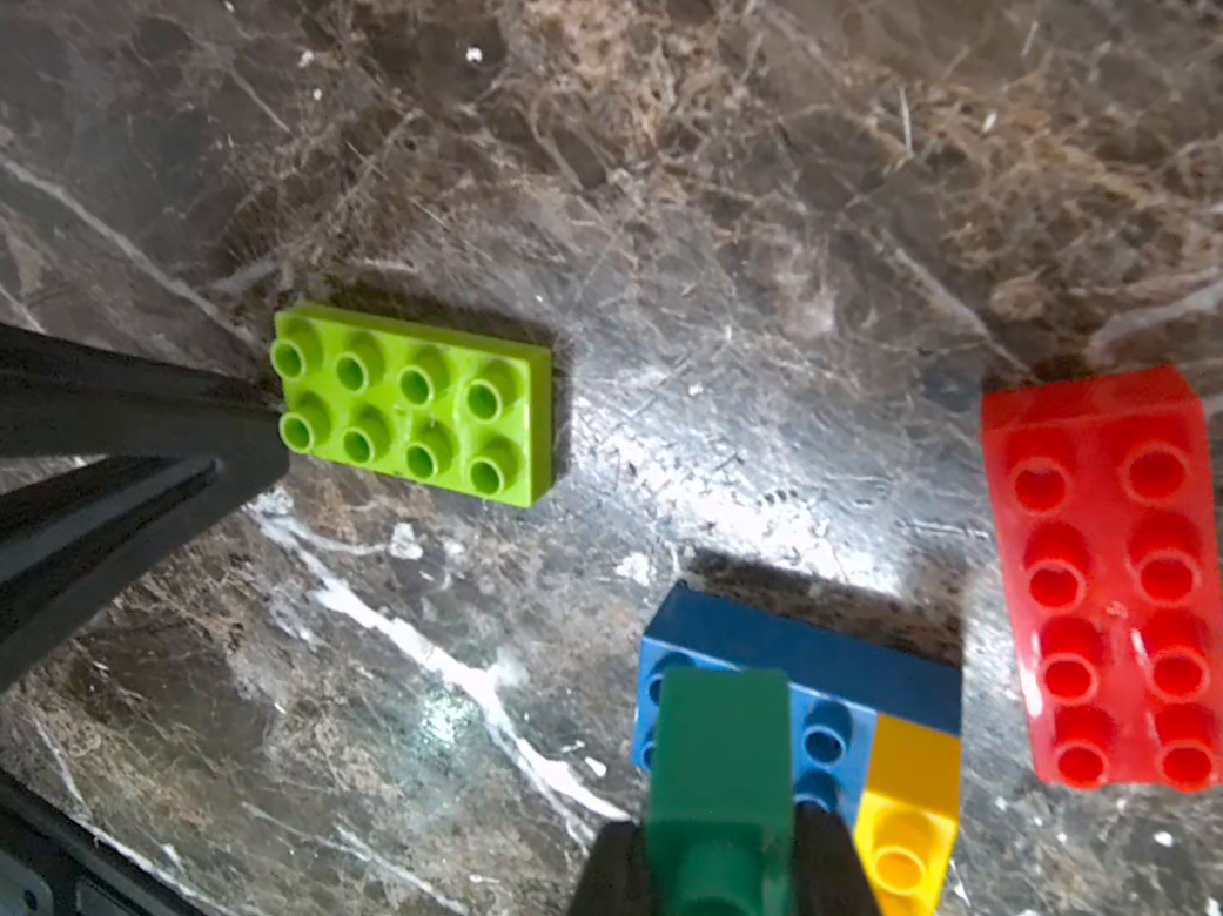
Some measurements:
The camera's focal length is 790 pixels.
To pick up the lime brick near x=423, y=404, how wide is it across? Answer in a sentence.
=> I'd estimate 1.2 inches.
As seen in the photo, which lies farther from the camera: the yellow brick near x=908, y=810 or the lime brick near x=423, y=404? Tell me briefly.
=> The lime brick.
